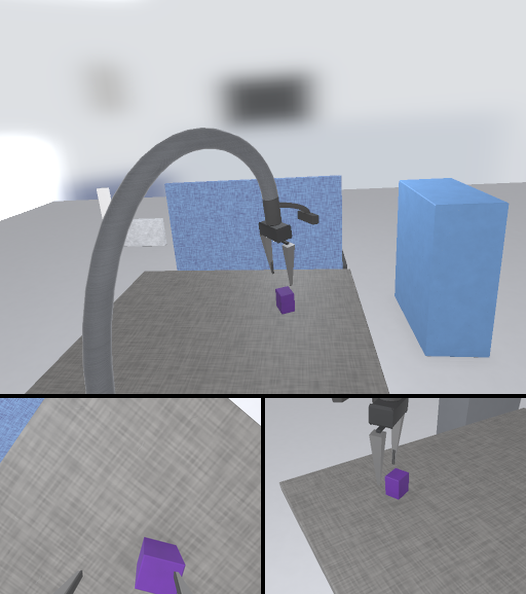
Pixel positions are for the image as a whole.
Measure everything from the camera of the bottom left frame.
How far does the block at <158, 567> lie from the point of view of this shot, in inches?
6.6
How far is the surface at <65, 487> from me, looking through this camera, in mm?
222
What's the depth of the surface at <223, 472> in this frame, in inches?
8.0
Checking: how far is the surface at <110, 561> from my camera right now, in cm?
22.8
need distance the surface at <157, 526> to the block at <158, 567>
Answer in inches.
2.3
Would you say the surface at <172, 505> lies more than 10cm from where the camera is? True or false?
True.
